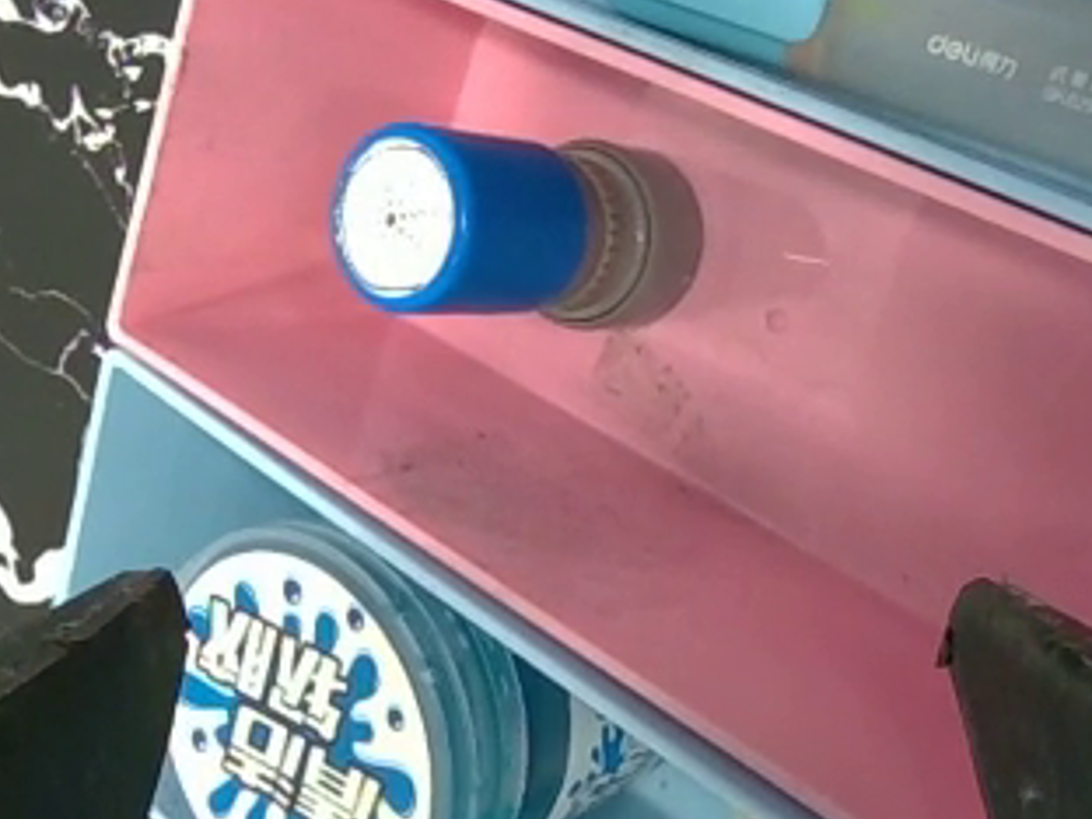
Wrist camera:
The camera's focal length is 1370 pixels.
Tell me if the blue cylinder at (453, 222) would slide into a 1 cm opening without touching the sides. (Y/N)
N
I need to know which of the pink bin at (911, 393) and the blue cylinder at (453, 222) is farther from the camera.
The pink bin
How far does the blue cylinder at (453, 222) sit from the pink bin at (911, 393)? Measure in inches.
About 3.2 in
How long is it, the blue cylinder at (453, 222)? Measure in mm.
About 40 mm
